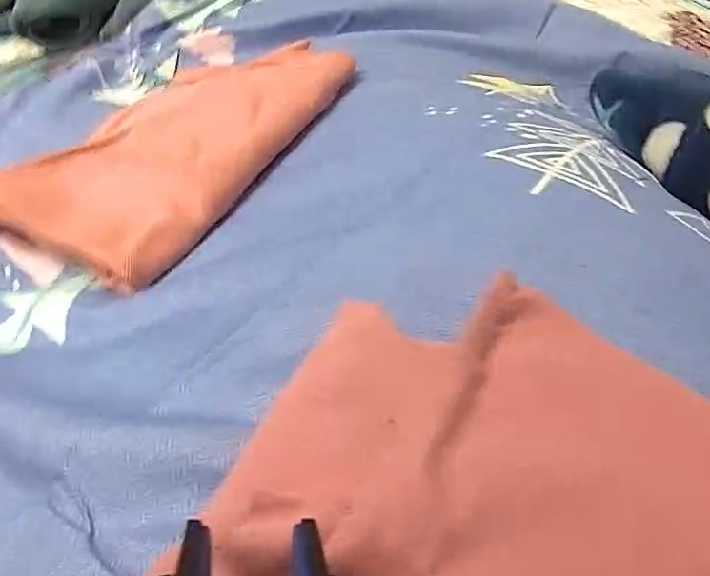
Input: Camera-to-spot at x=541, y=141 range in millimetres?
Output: 340 mm.
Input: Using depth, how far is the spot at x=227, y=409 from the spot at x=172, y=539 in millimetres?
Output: 51 mm.
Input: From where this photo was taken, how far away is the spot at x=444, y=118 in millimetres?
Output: 370 mm.
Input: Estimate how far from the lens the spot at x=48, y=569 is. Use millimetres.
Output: 153 mm.
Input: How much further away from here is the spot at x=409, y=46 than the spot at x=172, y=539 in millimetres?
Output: 363 mm.
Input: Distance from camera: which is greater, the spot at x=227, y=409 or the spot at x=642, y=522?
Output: The spot at x=227, y=409.
